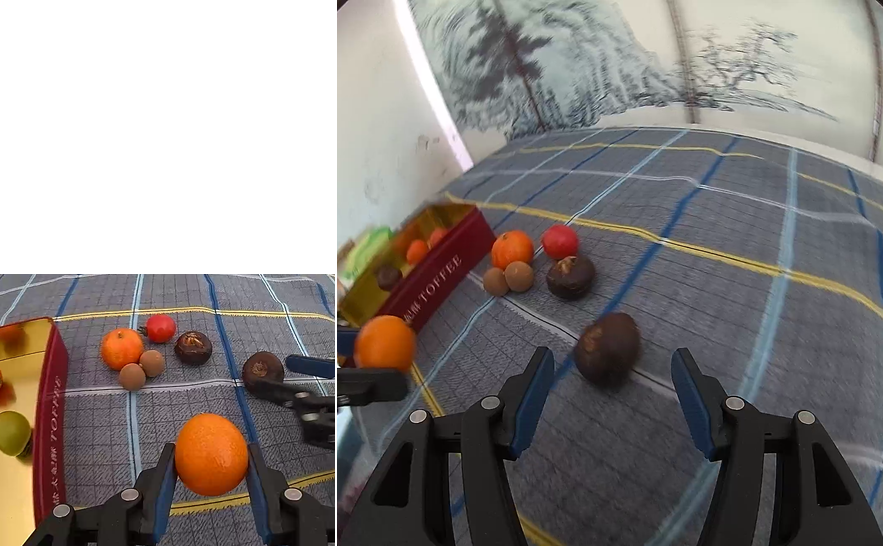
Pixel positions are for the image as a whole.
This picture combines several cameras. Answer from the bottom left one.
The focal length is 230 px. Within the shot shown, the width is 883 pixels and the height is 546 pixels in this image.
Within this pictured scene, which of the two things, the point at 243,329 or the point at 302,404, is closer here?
the point at 302,404

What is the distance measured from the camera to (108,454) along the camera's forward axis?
0.19m

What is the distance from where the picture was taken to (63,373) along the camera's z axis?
21.3 centimetres

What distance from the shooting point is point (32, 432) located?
0.605ft

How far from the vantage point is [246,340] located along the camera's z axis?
249mm

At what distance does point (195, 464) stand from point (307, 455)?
0.470ft

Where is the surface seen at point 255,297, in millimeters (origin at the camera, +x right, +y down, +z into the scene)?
(123, -164, 293)

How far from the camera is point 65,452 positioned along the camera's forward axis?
187 millimetres

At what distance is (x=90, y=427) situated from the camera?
0.20m

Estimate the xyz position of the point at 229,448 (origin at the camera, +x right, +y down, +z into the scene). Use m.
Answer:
(0.027, 0.017, 0.099)

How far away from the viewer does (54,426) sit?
17.6cm

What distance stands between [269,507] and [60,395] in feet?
0.63

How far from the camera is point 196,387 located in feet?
0.72

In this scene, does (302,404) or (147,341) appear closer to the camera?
(302,404)

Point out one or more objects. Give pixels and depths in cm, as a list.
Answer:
- red fruit (161, 328): 22.6 cm
- grey plaid cloth (251, 293): 29.8 cm

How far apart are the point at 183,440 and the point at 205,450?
0.01 m

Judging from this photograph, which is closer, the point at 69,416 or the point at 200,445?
the point at 200,445

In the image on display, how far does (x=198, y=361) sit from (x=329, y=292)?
0.989ft
